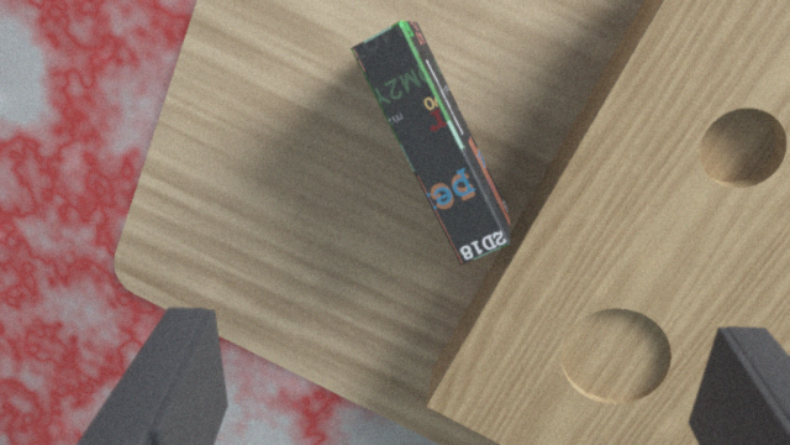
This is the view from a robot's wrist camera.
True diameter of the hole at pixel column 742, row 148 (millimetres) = 27
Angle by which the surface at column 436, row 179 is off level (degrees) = 0
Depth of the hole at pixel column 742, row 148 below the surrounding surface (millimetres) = 9
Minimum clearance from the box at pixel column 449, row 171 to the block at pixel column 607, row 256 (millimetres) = 5
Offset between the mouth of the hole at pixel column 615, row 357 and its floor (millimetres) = 4
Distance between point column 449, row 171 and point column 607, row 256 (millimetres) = 65
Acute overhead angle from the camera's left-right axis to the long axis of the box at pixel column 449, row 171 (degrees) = 62
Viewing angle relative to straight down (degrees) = 19
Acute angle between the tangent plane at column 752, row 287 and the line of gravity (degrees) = 90
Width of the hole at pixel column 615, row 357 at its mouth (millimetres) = 39
